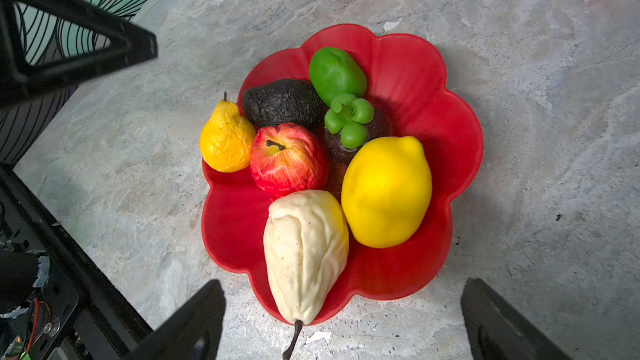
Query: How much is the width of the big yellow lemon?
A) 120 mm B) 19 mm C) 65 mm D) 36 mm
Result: C)
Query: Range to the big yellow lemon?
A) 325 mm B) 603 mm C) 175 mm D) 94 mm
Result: C)
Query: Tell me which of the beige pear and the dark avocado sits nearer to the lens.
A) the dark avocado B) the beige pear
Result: B)
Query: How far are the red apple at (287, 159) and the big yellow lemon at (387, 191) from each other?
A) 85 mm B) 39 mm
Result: A)
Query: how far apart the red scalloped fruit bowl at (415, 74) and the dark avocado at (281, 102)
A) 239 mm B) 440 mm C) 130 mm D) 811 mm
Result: C)
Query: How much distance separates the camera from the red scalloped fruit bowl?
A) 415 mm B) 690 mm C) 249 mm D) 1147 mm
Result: C)
